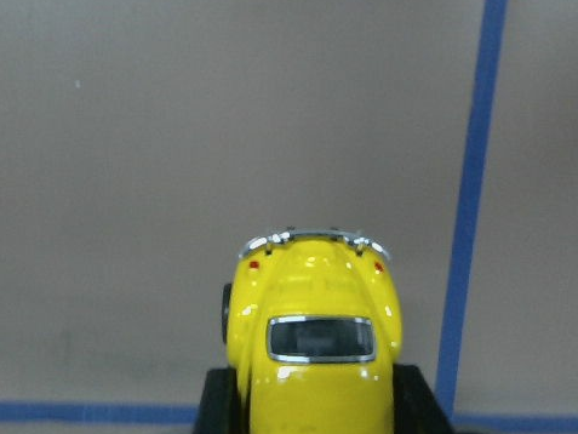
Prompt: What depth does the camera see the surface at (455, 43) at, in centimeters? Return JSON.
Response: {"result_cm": 23.6}

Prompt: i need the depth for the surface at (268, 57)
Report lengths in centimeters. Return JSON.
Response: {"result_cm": 22.8}

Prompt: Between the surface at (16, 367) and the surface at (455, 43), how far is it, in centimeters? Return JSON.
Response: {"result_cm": 23.2}

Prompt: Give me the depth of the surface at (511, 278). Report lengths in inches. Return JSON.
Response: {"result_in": 10.1}

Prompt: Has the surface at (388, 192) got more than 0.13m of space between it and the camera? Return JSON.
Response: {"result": true}

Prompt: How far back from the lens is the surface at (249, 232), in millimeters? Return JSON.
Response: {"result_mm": 240}

